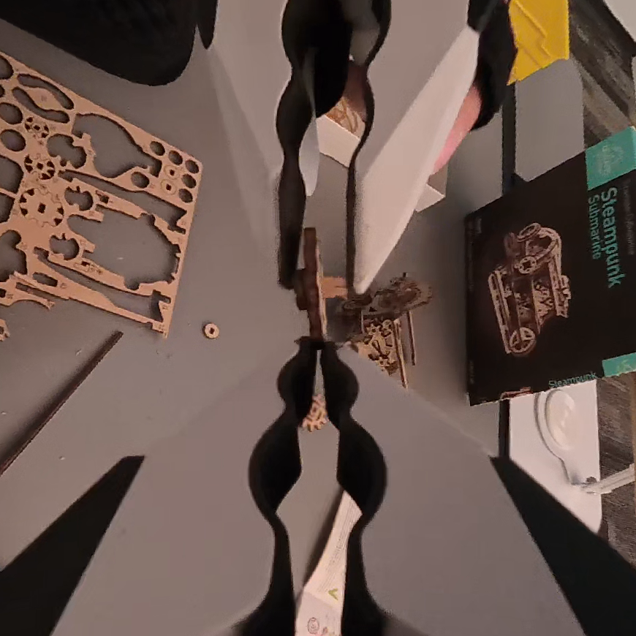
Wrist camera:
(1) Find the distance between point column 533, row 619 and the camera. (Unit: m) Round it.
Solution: 0.06 meters.
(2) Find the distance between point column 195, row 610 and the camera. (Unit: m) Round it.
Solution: 0.07 meters.
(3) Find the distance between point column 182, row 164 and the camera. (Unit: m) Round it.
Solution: 0.41 meters.
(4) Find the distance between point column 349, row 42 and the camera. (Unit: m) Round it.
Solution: 0.20 meters.
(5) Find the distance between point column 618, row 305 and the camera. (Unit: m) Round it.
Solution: 0.44 meters.
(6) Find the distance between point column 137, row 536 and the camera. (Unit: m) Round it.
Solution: 0.08 meters.
